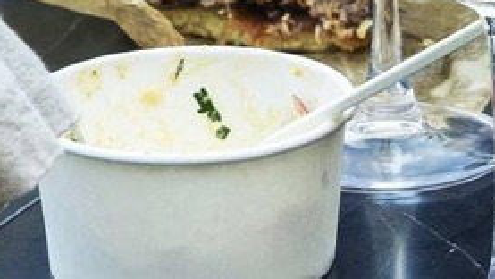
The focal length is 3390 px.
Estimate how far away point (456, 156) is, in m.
1.040
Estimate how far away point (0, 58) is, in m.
0.806
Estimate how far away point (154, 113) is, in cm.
100.8
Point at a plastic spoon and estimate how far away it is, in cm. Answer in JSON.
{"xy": [381, 81], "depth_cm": 96.3}
